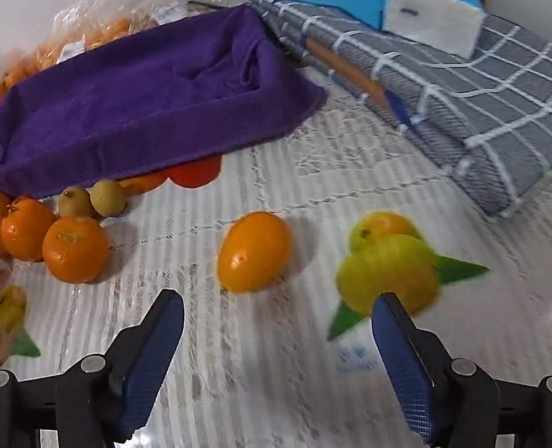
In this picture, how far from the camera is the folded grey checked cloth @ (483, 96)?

20.3 cm

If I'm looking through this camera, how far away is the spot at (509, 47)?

24.6 cm

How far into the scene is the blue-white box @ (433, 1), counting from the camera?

22.3 cm

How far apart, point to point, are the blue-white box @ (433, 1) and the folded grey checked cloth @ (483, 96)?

9.9 cm

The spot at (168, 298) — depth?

10.3 cm

